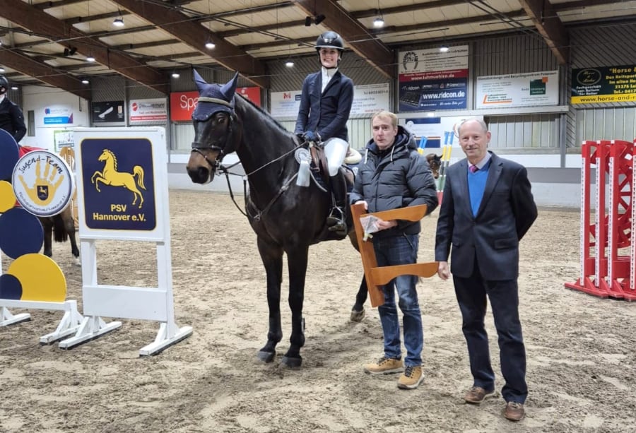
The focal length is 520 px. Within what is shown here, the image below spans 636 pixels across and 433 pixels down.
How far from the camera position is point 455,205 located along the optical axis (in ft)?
9.27

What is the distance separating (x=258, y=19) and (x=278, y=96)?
167 inches

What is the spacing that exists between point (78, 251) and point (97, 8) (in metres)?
11.4

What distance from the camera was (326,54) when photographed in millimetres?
3928

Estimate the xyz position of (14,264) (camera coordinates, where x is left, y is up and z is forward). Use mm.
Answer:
(2481, -393, 4289)

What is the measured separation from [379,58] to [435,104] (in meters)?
2.32

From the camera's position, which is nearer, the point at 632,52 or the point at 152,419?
the point at 152,419

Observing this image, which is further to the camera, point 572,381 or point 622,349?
point 622,349

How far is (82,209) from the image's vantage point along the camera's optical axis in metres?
4.08

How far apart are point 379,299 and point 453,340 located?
120 cm

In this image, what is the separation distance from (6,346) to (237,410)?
223 centimetres

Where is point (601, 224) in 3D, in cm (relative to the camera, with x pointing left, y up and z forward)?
(-294, -8, 543)

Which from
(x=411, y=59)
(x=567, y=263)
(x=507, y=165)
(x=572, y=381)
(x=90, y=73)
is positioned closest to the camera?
(x=507, y=165)

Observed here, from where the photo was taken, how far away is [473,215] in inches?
107

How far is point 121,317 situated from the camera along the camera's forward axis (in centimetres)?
409

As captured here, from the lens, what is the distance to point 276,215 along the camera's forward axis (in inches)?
143

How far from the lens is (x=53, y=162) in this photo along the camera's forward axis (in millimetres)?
4105

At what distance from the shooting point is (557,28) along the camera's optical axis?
1393 centimetres

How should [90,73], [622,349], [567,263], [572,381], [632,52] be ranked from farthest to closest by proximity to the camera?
1. [90,73]
2. [632,52]
3. [567,263]
4. [622,349]
5. [572,381]

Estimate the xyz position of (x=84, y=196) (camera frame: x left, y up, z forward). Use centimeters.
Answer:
(181, 16, 406)

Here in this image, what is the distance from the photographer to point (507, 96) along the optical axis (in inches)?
618

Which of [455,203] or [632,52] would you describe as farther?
[632,52]

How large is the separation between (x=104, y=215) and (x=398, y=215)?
7.70ft
